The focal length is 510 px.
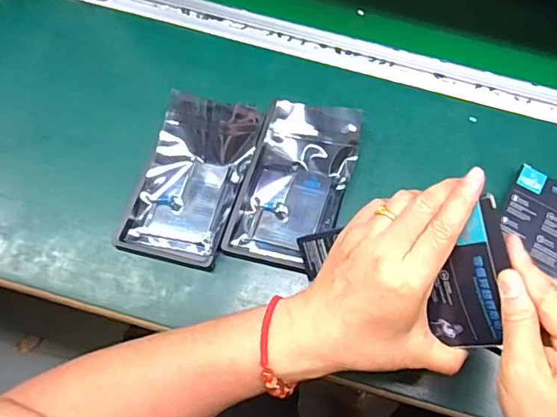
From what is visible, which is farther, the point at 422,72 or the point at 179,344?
the point at 422,72

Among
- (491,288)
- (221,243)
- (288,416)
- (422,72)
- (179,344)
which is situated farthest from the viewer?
(288,416)

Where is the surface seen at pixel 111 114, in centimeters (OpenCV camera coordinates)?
(-16.0, -9.7, 54.8)

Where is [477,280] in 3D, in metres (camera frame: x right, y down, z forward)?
(0.123, 0.045, 0.301)

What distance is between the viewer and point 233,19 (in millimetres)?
583

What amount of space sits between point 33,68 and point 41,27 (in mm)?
55

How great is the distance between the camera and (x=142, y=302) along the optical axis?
1.572 feet

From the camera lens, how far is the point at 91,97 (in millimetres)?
560

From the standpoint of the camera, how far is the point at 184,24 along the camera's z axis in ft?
1.92

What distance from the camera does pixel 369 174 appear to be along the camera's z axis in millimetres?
484

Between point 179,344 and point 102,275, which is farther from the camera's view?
point 102,275

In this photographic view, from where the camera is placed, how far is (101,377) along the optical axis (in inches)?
14.44

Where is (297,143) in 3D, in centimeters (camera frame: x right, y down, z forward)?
(2.2, -6.5, 50.4)

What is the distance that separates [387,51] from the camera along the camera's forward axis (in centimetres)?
54.7

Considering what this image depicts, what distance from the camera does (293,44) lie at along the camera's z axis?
0.56 m

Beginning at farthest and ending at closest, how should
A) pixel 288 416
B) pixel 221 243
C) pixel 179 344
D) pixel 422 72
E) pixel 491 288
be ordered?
pixel 288 416 > pixel 422 72 > pixel 221 243 > pixel 179 344 > pixel 491 288

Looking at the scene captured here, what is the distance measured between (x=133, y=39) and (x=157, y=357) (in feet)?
1.21

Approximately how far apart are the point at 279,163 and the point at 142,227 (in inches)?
5.38

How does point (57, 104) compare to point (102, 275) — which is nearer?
point (102, 275)

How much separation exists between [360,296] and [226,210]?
0.21m

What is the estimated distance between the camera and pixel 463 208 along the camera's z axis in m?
0.29

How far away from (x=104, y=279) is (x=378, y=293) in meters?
0.28

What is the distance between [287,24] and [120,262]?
0.999 feet
